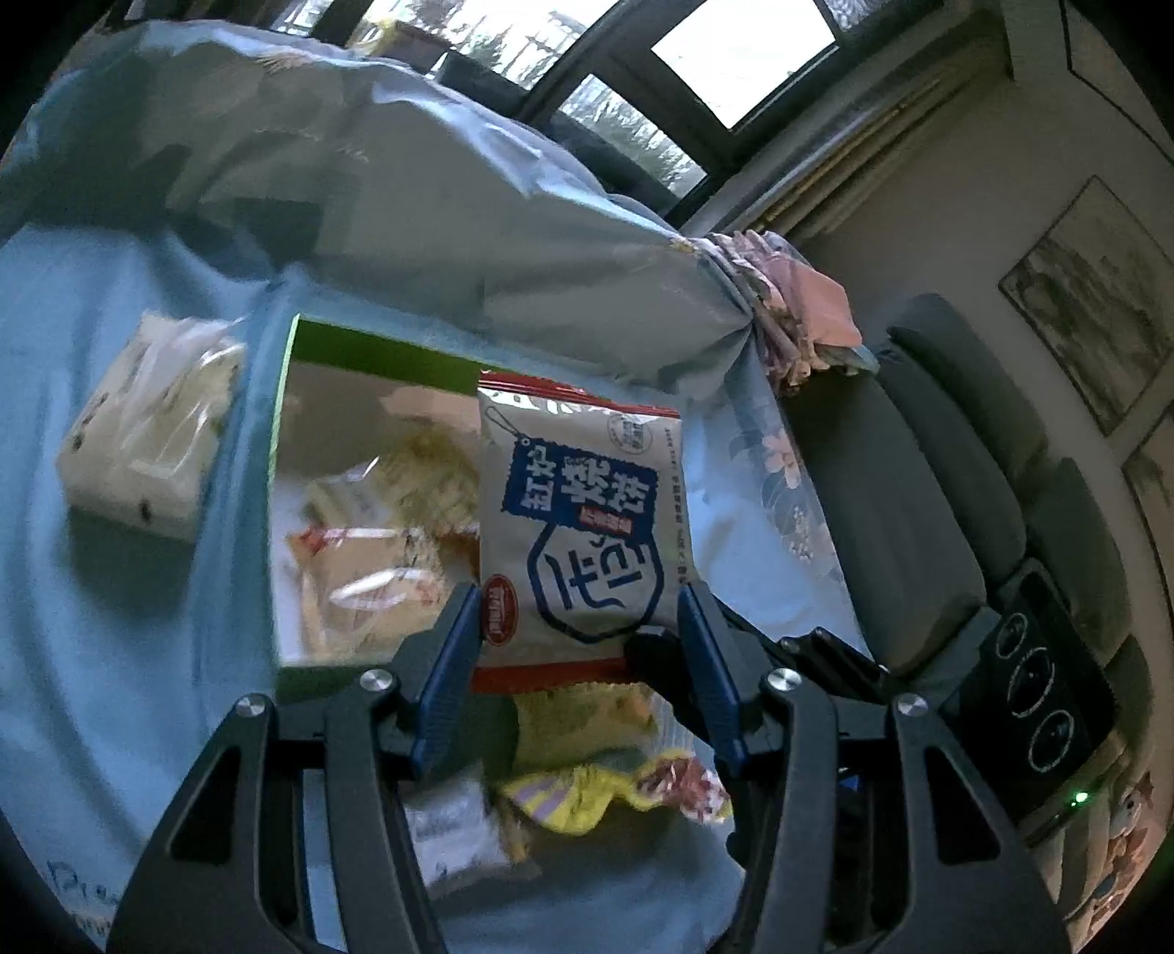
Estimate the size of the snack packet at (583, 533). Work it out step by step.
Physical span ≈ 8.9 cm
Edge pixels: (582, 683), (585, 391)
Span in pixels = √((585 − 582)² + (683 − 391)²) = 292 px
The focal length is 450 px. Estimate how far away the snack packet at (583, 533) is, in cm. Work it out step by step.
Depth = focal length × physical span / span in pixels = 450 × 8.9 / 292 = 13.7 cm
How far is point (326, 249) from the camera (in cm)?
35.2
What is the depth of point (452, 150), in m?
0.372
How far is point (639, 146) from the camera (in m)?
1.111
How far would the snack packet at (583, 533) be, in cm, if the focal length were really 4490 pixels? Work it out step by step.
Depth = focal length × physical span / span in pixels = 4490 × 8.9 / 292 = 136.9 cm
